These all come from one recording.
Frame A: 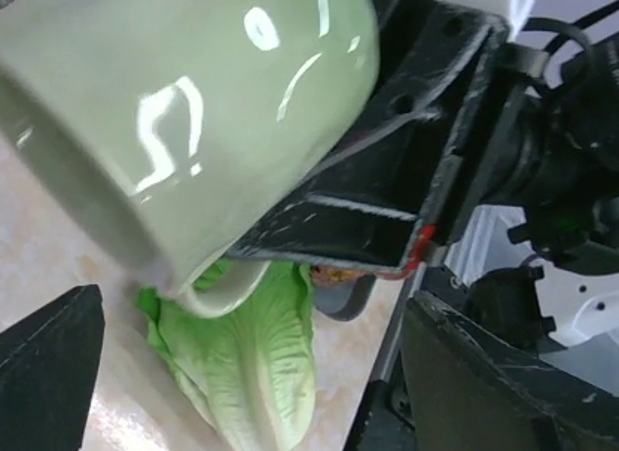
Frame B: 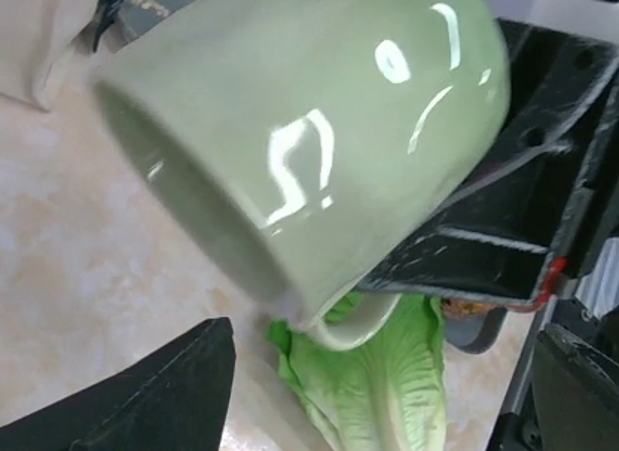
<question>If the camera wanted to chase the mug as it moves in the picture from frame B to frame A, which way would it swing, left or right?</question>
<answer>Left</answer>
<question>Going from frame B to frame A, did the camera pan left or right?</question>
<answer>Right</answer>
